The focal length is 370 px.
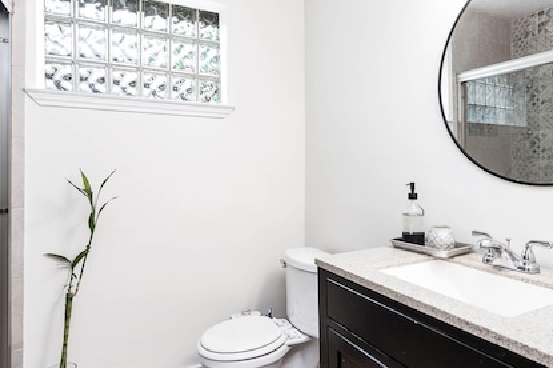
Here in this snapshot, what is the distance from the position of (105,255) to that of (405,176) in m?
1.57

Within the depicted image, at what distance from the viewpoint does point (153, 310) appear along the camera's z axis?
2119 mm

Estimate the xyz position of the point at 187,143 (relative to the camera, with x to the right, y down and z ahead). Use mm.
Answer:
(-509, -241, 2153)

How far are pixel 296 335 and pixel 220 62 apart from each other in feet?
5.39

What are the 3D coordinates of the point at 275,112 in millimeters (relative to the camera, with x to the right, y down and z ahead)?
(-3, -470, 2383)

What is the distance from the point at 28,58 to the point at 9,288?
110 cm

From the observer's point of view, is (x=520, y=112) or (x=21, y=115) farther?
(x=21, y=115)

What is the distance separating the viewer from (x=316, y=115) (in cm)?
233

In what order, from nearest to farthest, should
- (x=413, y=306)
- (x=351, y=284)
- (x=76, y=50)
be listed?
(x=413, y=306) → (x=351, y=284) → (x=76, y=50)

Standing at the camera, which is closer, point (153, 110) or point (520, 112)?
point (520, 112)

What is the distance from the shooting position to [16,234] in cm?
184

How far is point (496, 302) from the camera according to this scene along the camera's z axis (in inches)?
42.8

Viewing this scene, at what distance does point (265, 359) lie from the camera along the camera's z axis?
65.1 inches

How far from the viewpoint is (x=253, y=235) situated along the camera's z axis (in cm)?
235

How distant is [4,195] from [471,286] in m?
1.98

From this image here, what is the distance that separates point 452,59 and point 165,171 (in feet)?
5.10

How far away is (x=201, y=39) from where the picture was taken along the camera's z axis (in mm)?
2265

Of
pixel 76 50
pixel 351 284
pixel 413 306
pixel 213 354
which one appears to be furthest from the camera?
pixel 76 50

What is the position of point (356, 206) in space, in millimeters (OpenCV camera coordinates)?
(437, 114, 1984)

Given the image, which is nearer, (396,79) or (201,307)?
(396,79)

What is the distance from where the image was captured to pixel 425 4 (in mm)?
1494

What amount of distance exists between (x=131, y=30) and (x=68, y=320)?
1539 mm

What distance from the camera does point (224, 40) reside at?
2.25m
